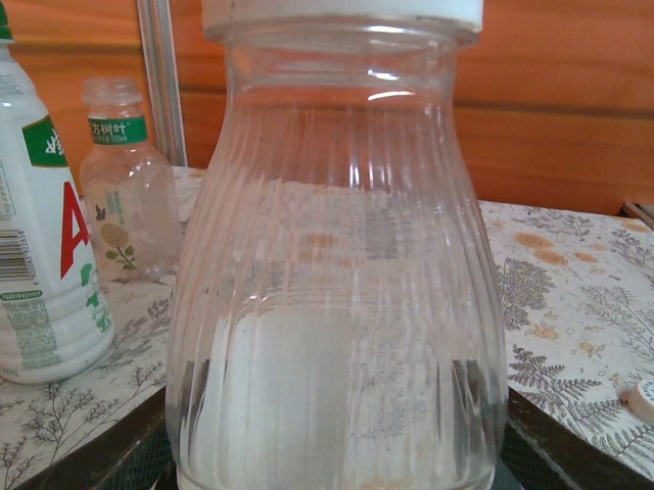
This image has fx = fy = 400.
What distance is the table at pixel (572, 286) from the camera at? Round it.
35 cm
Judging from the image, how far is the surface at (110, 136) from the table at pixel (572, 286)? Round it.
40 cm
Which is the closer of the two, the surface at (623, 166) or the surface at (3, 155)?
the surface at (3, 155)
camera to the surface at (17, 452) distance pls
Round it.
19 cm
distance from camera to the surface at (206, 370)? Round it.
6 cm
